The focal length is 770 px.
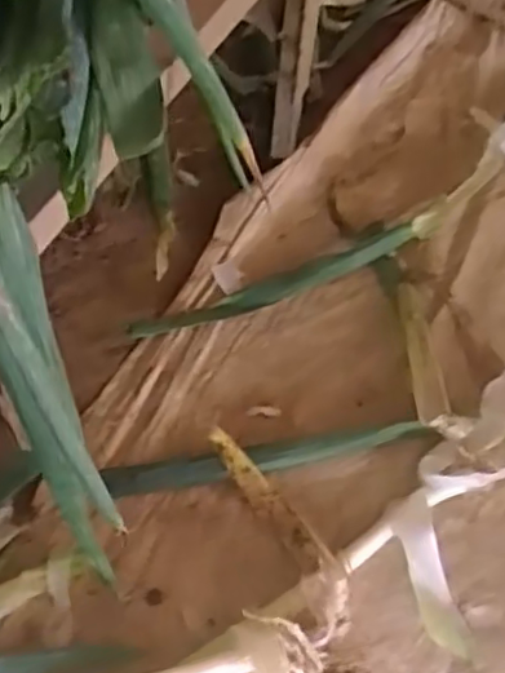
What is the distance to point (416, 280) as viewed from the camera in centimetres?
78.2

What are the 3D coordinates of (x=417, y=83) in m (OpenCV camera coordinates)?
(0.178, -0.270, 0.909)

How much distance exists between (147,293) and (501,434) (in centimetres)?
34.5

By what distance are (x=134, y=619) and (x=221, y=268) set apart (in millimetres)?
346

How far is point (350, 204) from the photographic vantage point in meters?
0.838

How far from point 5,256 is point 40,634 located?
0.340 m

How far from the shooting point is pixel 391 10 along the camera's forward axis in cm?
96.3

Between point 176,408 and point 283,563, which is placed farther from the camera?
point 176,408

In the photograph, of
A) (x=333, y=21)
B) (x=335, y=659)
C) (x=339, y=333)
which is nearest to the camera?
(x=335, y=659)

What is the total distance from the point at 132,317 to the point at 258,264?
0.460ft

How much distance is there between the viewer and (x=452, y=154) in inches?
33.51

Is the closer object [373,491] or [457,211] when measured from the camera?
[373,491]

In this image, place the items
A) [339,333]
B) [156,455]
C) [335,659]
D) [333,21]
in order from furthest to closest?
[333,21] → [339,333] → [156,455] → [335,659]

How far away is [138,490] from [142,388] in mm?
100

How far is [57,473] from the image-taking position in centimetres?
48.7

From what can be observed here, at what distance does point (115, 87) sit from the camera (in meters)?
0.423

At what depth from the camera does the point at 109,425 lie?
68.3cm

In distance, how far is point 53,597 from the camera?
23.41 inches

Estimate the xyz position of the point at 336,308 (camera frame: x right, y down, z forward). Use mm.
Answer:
(80, -25, 769)

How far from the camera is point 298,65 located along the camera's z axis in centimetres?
71.4

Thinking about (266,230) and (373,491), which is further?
(266,230)

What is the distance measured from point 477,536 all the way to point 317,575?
158mm

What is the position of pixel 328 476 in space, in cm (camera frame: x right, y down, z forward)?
(6.8, 12.5, 68.2)
